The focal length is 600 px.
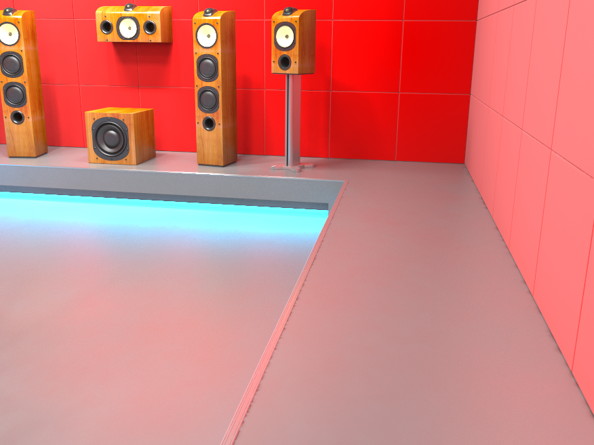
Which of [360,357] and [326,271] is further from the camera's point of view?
[326,271]

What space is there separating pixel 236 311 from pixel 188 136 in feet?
8.27

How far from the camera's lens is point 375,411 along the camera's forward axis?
54.4 inches

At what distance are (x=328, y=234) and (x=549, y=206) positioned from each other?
105cm

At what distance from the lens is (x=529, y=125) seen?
87.9 inches

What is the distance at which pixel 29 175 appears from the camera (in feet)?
13.6

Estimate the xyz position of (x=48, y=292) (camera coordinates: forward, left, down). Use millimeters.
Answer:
(2644, 1091, 309)

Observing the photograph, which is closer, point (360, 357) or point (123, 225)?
point (360, 357)

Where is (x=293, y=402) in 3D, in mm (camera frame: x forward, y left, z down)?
(1412, 7, 421)

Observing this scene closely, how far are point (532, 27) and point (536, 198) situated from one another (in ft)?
2.29

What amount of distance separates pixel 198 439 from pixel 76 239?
2.02 m

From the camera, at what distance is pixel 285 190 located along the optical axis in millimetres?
3861

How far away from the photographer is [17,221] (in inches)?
145

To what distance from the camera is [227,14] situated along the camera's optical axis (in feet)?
13.0

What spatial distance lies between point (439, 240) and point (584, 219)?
1114mm

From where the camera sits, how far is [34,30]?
4325mm

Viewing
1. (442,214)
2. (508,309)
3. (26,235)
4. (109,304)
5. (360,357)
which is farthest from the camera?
(26,235)

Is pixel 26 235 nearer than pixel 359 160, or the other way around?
pixel 26 235

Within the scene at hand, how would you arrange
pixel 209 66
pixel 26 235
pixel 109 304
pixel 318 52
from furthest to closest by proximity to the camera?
pixel 318 52 > pixel 209 66 > pixel 26 235 > pixel 109 304

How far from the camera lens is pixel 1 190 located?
4450 mm

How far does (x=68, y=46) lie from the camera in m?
4.67

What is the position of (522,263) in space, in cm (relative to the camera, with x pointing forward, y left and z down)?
(222, -83, 15)

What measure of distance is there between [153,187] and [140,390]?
2289mm
